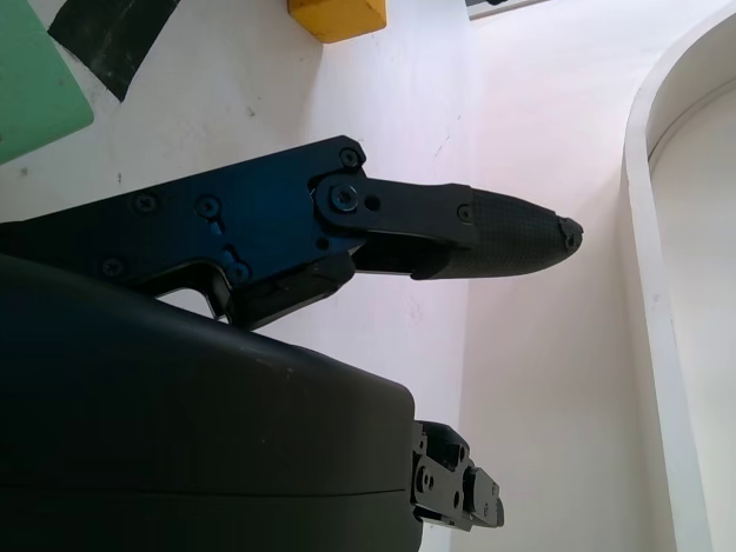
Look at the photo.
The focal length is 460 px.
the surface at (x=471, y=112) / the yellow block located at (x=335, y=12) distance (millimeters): 458
